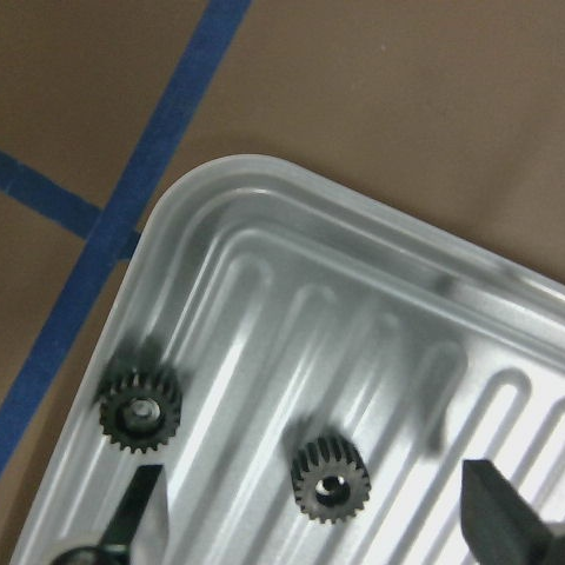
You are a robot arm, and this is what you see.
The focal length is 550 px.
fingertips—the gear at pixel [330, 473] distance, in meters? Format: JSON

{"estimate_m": 0.015}

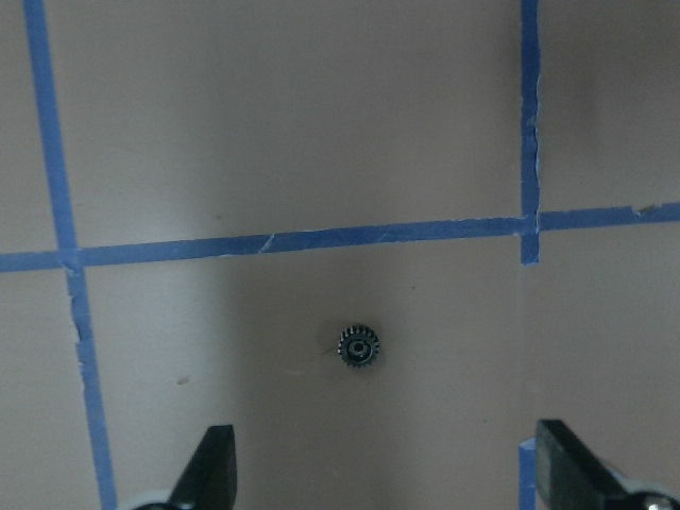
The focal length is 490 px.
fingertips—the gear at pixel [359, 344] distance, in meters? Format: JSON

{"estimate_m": 0.107}

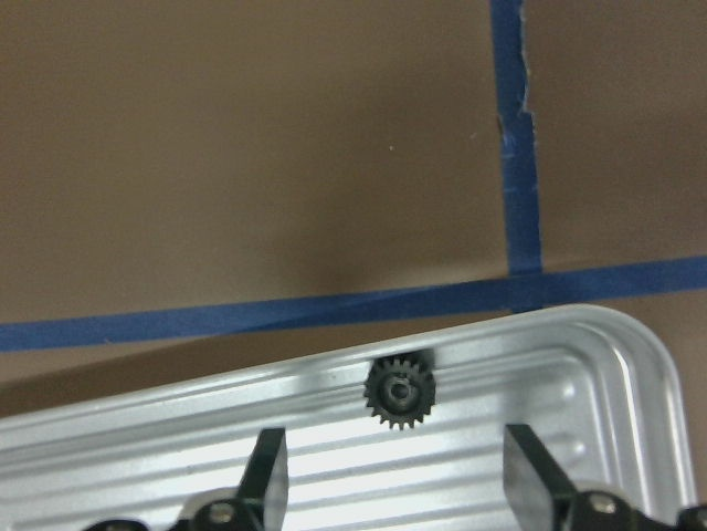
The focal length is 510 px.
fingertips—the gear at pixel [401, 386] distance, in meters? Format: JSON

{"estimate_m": 0.021}

